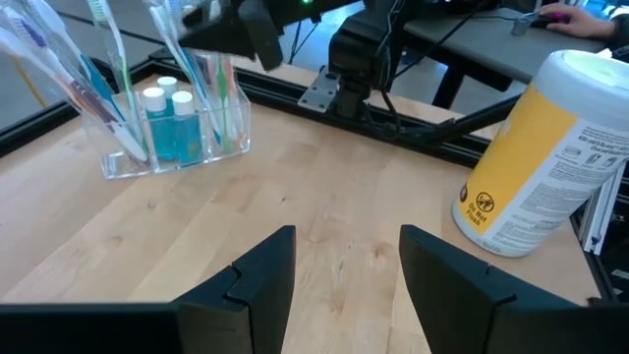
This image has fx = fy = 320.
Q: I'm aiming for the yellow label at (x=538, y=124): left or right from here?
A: right
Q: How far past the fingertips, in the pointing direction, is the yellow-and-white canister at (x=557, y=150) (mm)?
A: 184
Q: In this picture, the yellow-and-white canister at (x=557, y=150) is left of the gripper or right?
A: right
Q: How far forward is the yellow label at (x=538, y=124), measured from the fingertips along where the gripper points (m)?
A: 0.198
